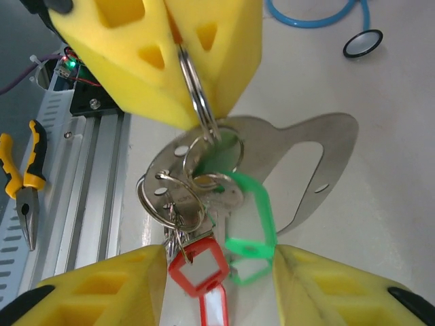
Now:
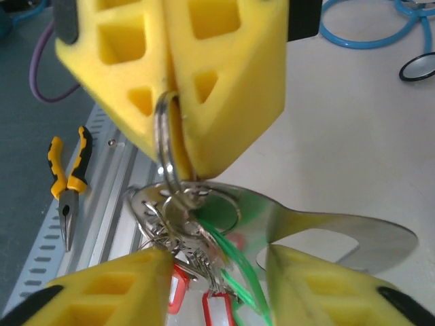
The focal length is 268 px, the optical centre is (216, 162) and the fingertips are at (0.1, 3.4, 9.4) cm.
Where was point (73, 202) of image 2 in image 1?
[32, 199]
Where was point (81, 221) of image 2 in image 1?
[44, 218]
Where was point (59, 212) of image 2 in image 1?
[18, 212]
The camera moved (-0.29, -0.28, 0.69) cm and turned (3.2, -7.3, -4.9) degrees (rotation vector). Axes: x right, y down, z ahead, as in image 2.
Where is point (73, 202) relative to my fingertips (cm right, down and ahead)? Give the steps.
In image 1: (32, 199)
Lens distortion: small
Corrected for the turn = (32, 199) rotated by (-3.2, 7.3, 4.9) degrees = (74, 198)
Parallax in y = 198 − 202 = -4 px, too small to triangulate
Depth ≈ 27.8 cm
Right of the camera ≈ -15.0 cm
Down from the camera ≈ 4.1 cm
From the fingertips = (right, down, depth) − fingertips = (-15.0, 4.1, 27.8) − (0.1, 3.4, 9.4) = (-15.1, 0.7, 18.4) cm
Between the fingers? no
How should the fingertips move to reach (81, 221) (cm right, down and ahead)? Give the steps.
In image 1: (44, 218)
Lens distortion: small
Corrected for the turn = (44, 218) rotated by (-3.2, 7.3, 4.9) degrees = (83, 217)
Parallax in y = 217 − 221 = -4 px, too small to triangulate
Depth ≈ 28.1 cm
Right of the camera = (x − centre x) × depth ÷ focal length = (81 − 216) × 28.1 ÷ 268 = -14.2 cm
Down from the camera = (y − centre y) × depth ÷ focal length = (221 − 162) × 28.1 ÷ 268 = 6.2 cm
From the fingertips = (right, down, depth) − fingertips = (-14.2, 6.2, 28.1) − (0.1, 3.4, 9.4) = (-14.3, 2.8, 18.7) cm
Between the fingers? no
